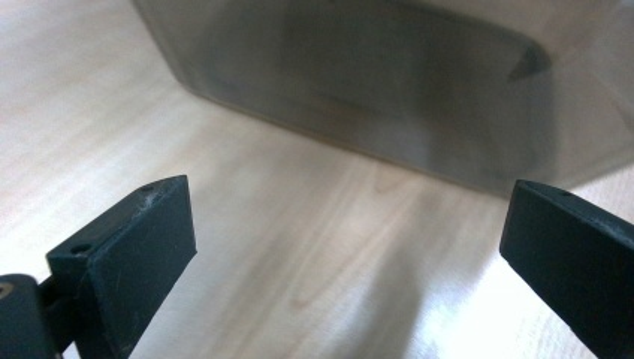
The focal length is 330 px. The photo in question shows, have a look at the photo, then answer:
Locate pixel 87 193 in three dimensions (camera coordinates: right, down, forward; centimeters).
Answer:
(-9.5, 0.6, 13.3)

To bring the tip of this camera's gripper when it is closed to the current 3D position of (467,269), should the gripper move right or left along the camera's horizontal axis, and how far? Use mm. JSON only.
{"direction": "right", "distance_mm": 52}

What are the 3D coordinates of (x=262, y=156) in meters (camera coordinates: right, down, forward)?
(-0.025, -0.011, 0.147)

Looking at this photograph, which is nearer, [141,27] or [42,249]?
[42,249]

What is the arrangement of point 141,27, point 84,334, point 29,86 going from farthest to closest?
point 141,27, point 29,86, point 84,334

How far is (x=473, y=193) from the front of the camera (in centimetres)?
14.8

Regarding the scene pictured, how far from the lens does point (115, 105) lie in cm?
15.4

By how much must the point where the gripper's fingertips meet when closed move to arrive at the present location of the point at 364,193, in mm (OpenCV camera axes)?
(11, -1, 30)

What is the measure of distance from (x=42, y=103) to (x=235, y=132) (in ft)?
0.300

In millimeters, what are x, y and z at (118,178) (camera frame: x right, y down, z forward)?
(-84, 0, 137)

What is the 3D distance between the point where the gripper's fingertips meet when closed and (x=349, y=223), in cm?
2.5

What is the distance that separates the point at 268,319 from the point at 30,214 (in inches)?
4.05

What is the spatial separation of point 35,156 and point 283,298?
4.83 inches

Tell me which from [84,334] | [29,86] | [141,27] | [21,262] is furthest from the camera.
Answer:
[141,27]

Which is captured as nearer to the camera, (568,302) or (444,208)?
(568,302)

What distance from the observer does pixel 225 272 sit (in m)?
0.123

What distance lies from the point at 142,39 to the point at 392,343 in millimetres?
191

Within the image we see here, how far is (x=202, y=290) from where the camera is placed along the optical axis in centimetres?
12.0

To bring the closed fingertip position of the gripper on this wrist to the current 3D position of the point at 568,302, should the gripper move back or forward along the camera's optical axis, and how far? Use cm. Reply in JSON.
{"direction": "back", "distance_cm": 4.2}

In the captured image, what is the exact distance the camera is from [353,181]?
0.145 m

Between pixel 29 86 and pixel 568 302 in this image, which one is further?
pixel 29 86

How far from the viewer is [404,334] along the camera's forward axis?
4.67 inches

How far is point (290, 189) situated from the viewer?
14.1 cm

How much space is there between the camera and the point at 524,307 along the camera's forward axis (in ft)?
0.415

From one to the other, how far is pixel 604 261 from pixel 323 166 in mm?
102

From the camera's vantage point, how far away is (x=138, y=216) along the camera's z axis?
6.7cm

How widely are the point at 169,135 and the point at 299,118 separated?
6.1 centimetres
